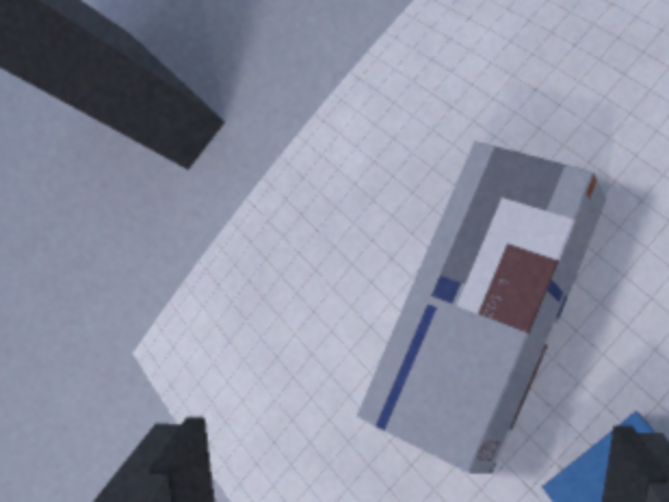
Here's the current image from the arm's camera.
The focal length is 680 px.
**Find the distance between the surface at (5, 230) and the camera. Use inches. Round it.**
92

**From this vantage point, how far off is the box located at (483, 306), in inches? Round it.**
10

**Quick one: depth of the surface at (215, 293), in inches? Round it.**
15

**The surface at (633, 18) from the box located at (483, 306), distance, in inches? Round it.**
7

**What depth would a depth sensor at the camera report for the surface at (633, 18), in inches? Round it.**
12

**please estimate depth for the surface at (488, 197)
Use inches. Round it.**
11

